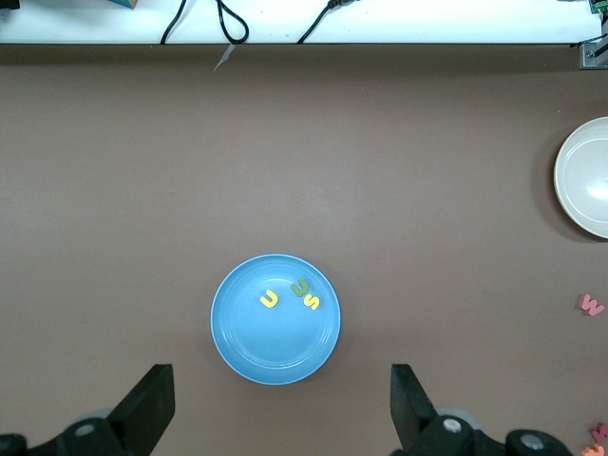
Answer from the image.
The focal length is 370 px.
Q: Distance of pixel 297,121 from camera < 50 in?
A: yes
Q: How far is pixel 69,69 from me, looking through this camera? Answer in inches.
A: 24.0 in
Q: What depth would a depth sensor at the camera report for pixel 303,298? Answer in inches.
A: 22.8 in
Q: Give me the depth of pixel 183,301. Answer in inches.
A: 23.0 in
